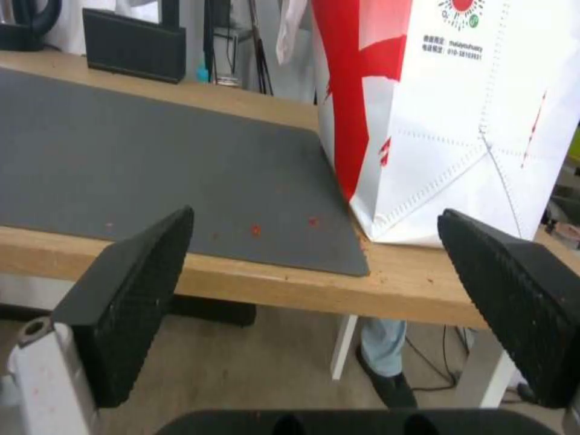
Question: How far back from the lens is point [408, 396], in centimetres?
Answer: I'd estimate 117.2 centimetres.

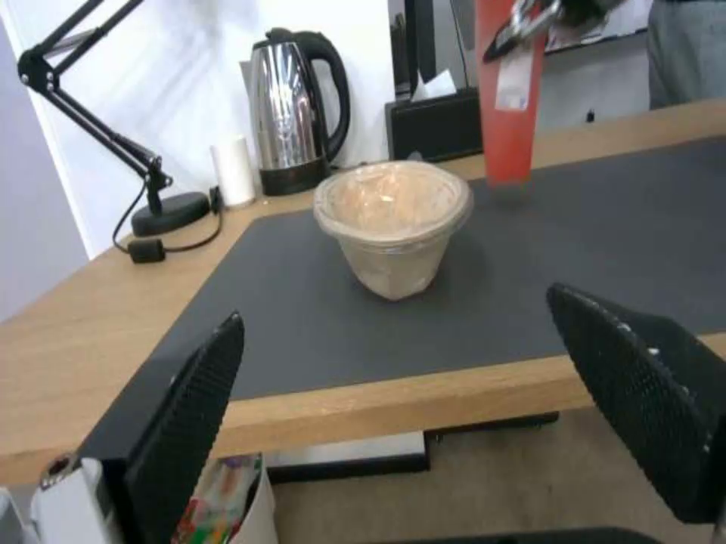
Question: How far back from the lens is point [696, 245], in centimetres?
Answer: I'd estimate 33.1 centimetres.

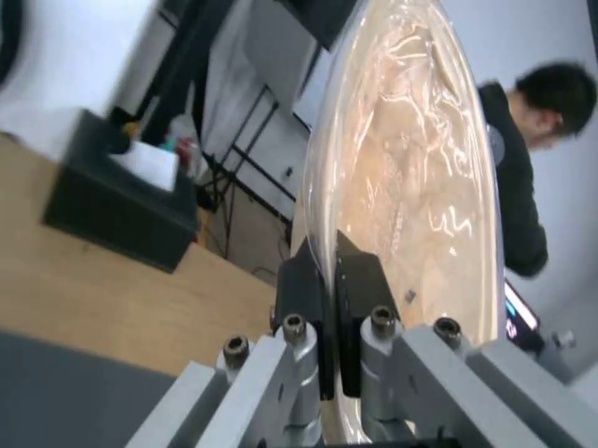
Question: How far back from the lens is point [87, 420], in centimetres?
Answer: I'd estimate 32.7 centimetres.

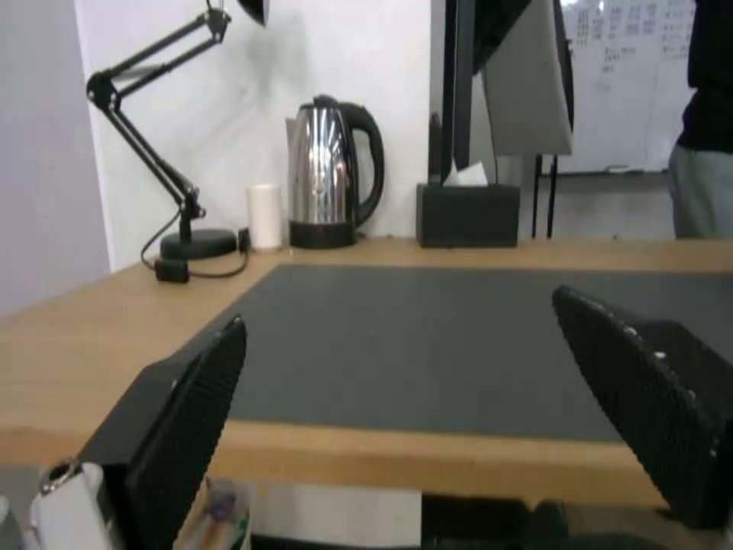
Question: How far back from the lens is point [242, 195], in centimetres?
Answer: I'd estimate 91.1 centimetres.

